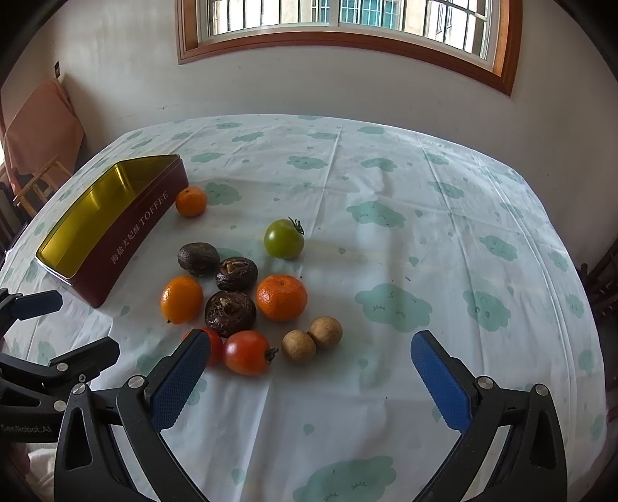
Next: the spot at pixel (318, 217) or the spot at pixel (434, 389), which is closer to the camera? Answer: The spot at pixel (434, 389) is nearer.
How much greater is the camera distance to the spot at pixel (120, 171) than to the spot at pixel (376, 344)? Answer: About 5.3 in.
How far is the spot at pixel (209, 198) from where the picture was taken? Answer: Somewhere near 11.5 in.
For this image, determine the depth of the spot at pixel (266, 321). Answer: Around 7.3 in.
